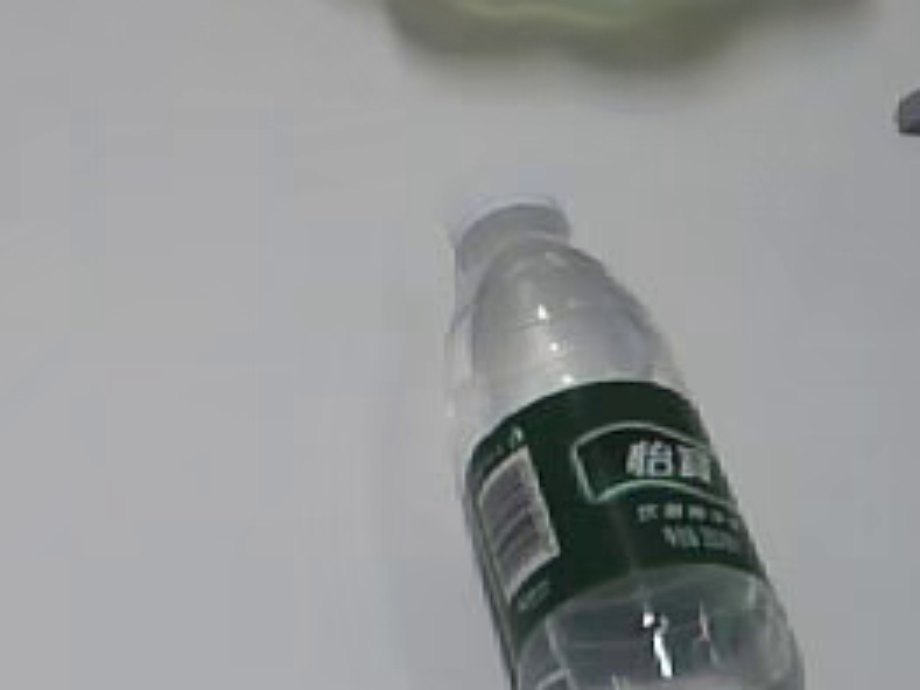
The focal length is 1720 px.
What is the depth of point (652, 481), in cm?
37.6
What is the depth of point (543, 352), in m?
0.407
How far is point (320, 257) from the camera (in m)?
0.509
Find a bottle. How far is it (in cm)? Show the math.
Pixel: (638, 614)
Opposite edges: (473, 541), (718, 468)
Size in the image = sqrt((718 - 473)^2 + (541 - 468)^2) = 256 px
Actual size ≈ 5.8 cm
Distance from the camera = focal length * actual size / size in the image = 1720 * 5.8 / 256 = 39.0 cm
